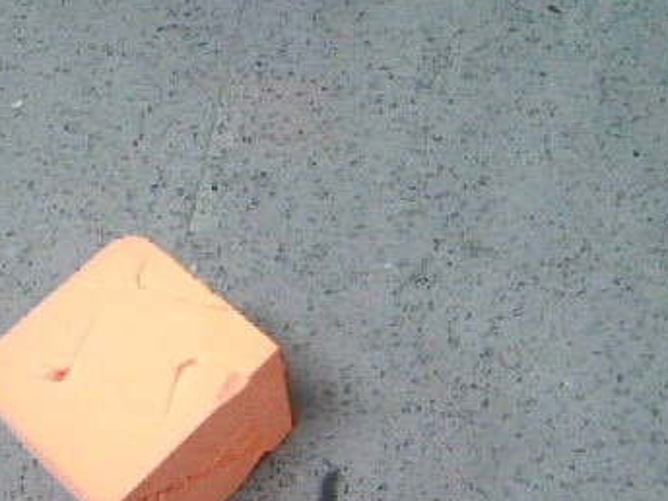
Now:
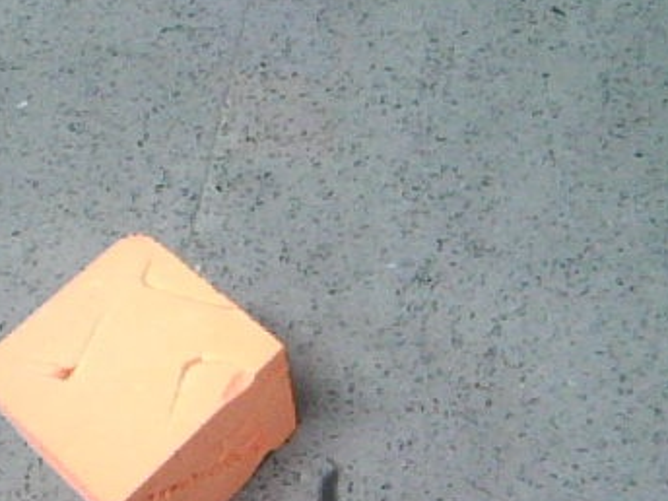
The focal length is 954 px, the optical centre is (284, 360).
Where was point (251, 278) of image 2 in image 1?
[247, 279]
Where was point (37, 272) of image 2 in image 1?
[32, 273]
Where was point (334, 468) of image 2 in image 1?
[332, 470]
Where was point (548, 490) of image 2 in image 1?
[545, 491]
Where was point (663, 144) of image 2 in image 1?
[660, 143]
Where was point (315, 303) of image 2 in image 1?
[311, 304]
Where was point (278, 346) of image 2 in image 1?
[273, 347]
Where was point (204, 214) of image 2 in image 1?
[200, 214]
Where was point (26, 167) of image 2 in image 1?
[21, 167]
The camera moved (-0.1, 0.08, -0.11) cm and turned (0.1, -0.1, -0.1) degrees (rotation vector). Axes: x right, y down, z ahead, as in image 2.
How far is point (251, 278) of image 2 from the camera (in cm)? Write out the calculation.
Same point in image 1: (247, 279)
Lens distortion: small
Without the rotation = (247, 279) rotated by (-0.1, 0.1, 0.1) degrees = (249, 281)
Shift in y = 281 - 278 = 3 px, too small to triangulate
Depth by eye: about 33.4 cm
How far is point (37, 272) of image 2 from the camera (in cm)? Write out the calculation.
Same point in image 1: (32, 273)
Lens distortion: small
Without the rotation = (32, 273) rotated by (-0.1, 0.1, 0.1) degrees = (34, 274)
Shift in x = 34 - 37 = -3 px, too small to triangulate
Depth by eye: about 34.1 cm
